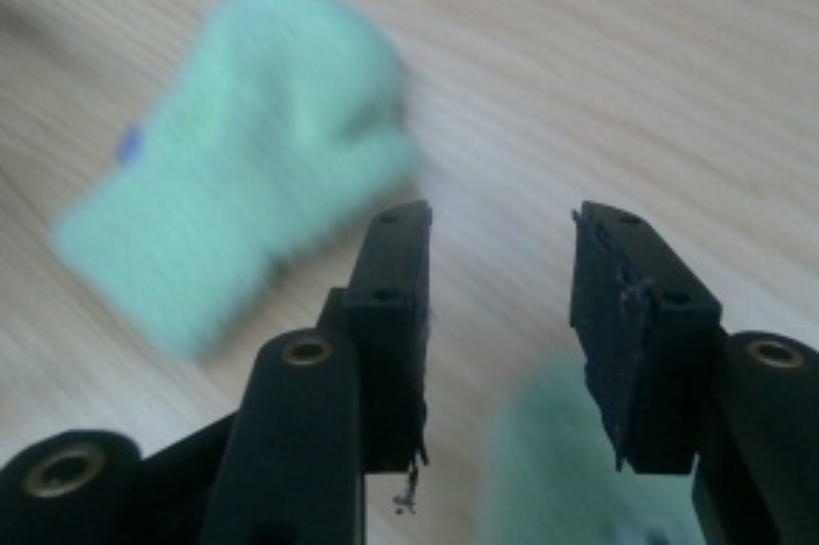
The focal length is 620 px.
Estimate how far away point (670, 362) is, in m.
0.07
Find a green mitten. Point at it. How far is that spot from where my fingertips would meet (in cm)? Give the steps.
Where the fingertips would meet: at (490, 275), depth ≈ 11.2 cm
Green mitten: at (275, 151), depth ≈ 17.1 cm
Ahead = object depth − fingertip depth = 17.1 − 11.2 = 5.9 cm
Right of the fingertips ≈ -5.5 cm
Down from the fingertips ≈ -3.0 cm
Straight-line distance = √(ahead² + right² + down²) = √(5.9² + (-5.5)² + (-3.0)²) = 8.6 cm
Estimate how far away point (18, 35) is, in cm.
21.5
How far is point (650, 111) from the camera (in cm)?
20.1
